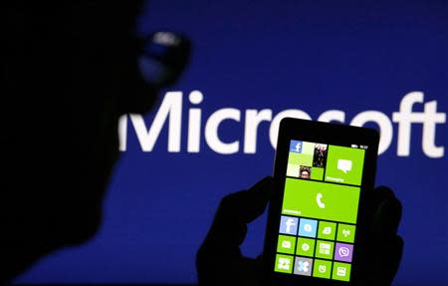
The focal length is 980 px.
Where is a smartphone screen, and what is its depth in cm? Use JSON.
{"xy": [320, 210], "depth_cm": 66.8}
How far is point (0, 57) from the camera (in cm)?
46.3
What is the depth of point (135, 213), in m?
0.987
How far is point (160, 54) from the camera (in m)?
0.485
